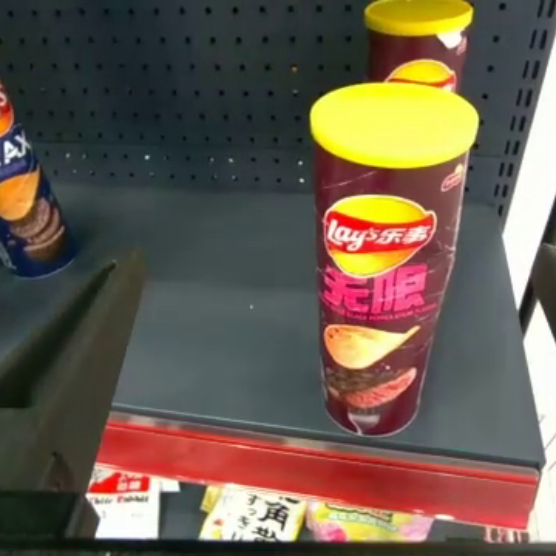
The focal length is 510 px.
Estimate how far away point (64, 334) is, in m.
0.09
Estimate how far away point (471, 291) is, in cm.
42.0
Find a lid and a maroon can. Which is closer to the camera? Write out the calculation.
Lid: at (383, 124), depth ≈ 20.1 cm
Maroon can: at (417, 28), depth ≈ 31.4 cm
Comparison: 20.1 < 31.4
Closer to the camera: lid
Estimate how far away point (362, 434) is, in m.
0.32
